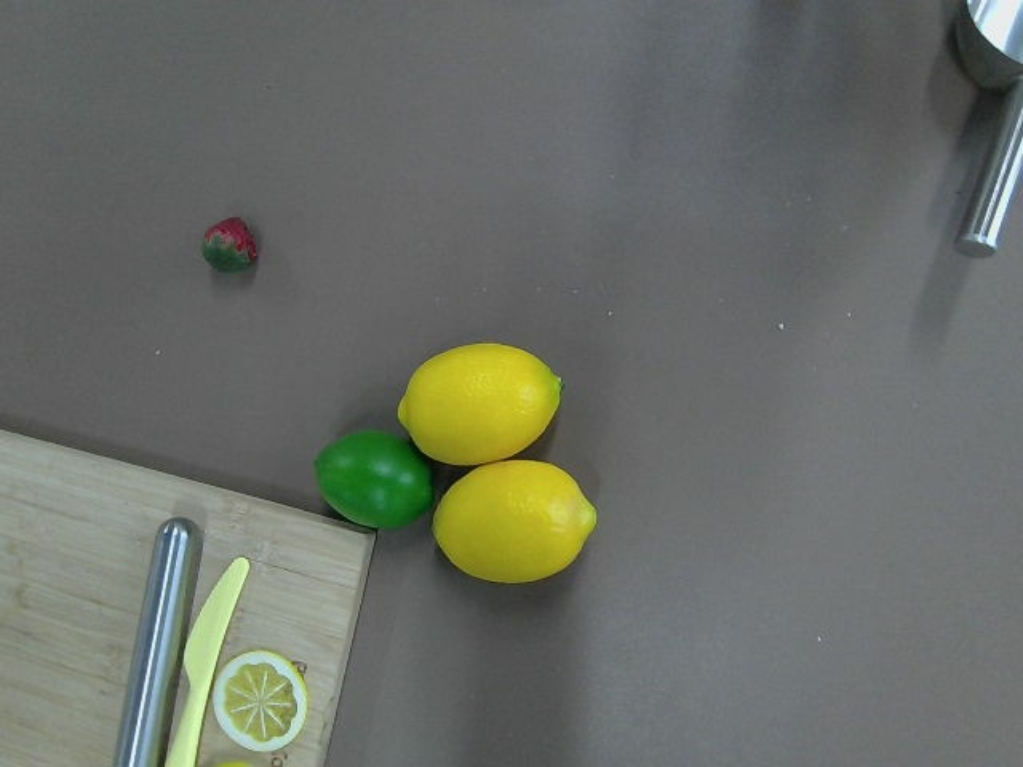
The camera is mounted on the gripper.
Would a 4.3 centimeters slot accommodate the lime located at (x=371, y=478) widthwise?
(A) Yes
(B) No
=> B
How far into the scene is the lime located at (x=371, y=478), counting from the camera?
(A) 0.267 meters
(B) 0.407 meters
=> B
